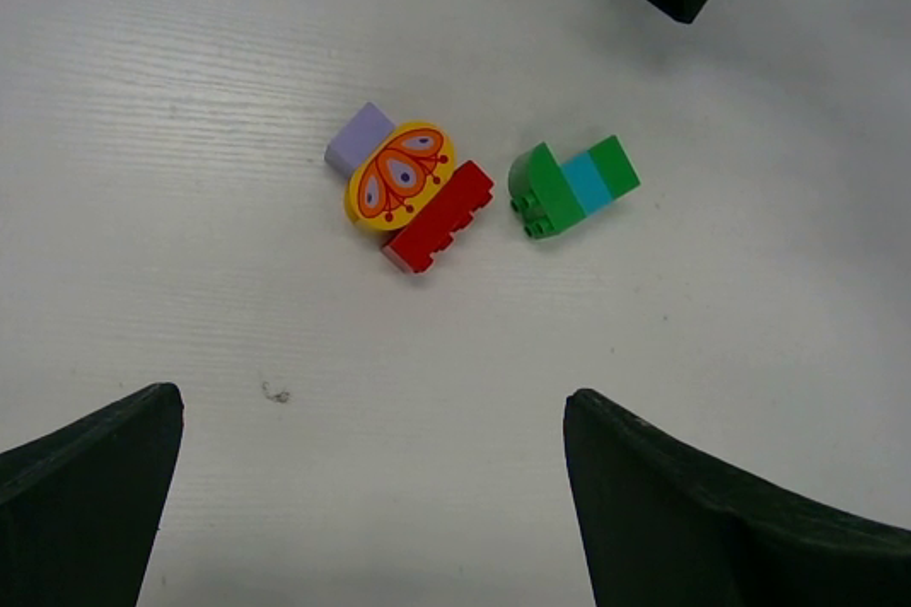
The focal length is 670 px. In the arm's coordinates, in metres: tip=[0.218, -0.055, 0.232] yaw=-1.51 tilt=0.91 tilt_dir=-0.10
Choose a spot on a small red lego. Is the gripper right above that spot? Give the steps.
Small red lego: at (427, 236)
Going straight down, the gripper lands at: (305, 358)
Error right in the image ≈ 0.061 m
Error up in the image ≈ 0.063 m
Image right, in the arm's axes = (cos(yaw), sin(yaw)) = (cos(-1.51), sin(-1.51)) = (0.061, -0.998)
Image up, in the arm's axes = (-sin(yaw), cos(yaw)) = (0.998, 0.061)
Move = error right · image right + error up · image up = 0.061 · (0.061, -0.998) + 0.063 · (0.998, 0.061) = (0.067, -0.057) m
Target = tip + move = (0.218, -0.055) + (0.067, -0.057) = (0.285, -0.112) m
Distance to move = √(0.067² + (-0.057)²) = 0.088 m
Lined up (within 0.02 m)? 0.088 ≥ 0.02, so no
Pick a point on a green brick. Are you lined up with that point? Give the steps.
Green brick: at (621, 178)
Going straight down, the gripper lands at: (305, 358)
Error right in the image ≈ 0.169 m
Error up in the image ≈ 0.098 m
Image right, in the arm's axes = (cos(yaw), sin(yaw)) = (cos(-1.51), sin(-1.51)) = (0.061, -0.998)
Image up, in the arm's axes = (-sin(yaw), cos(yaw)) = (0.998, 0.061)
Move = error right · image right + error up · image up = 0.169 · (0.061, -0.998) + 0.098 · (0.998, 0.061) = (0.108, -0.163) m
Target = tip + move = (0.218, -0.055) + (0.108, -0.163) = (0.326, -0.218) m
Distance to move = √(0.108² + (-0.163)²) = 0.196 m
Lined up (within 0.02 m)? 0.196 ≥ 0.02, so no
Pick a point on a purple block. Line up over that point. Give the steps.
Purple block: at (367, 130)
Going straight down, the gripper lands at: (305, 358)
Error right in the image ≈ 0.029 m
Error up in the image ≈ 0.116 m
Image right, in the arm's axes = (cos(yaw), sin(yaw)) = (cos(-1.51), sin(-1.51)) = (0.061, -0.998)
Image up, in the arm's axes = (-sin(yaw), cos(yaw)) = (0.998, 0.061)
Move = error right · image right + error up · image up = 0.029 · (0.061, -0.998) + 0.116 · (0.998, 0.061) = (0.118, -0.022) m
Target = tip + move = (0.218, -0.055) + (0.118, -0.022) = (0.336, -0.077) m
Distance to move = √(0.118² + (-0.022)²) = 0.120 m
Lined up to begin with (within 0.02 m)? 0.120 ≥ 0.02, so no
